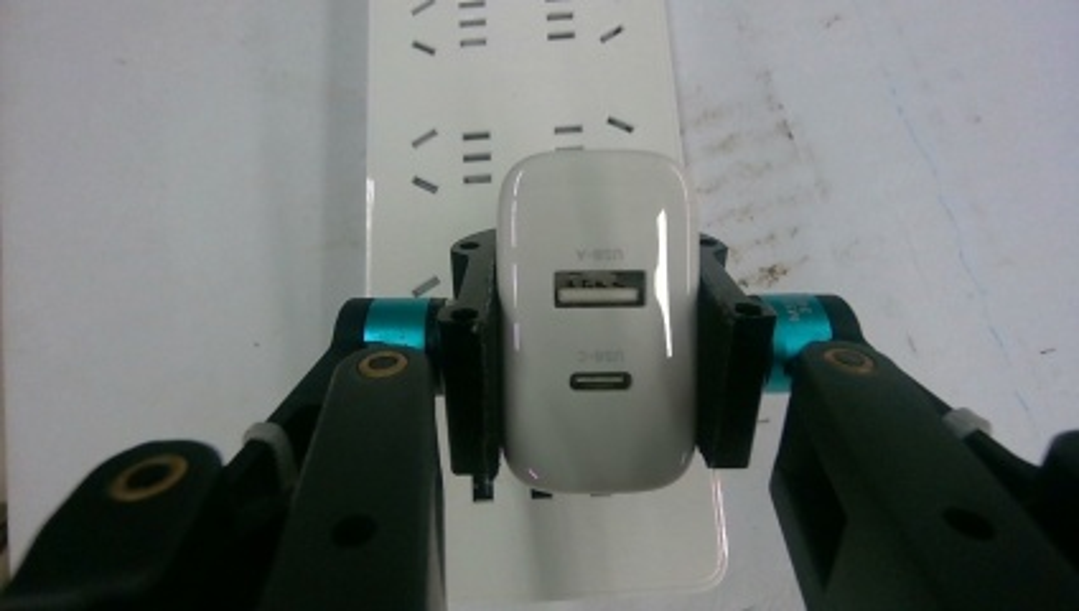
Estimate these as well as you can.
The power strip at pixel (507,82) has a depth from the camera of 15.5 centimeters.
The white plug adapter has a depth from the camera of 9.2 centimeters.
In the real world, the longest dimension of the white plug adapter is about 5.7 centimeters.
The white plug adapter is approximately 3.1 centimeters in width.
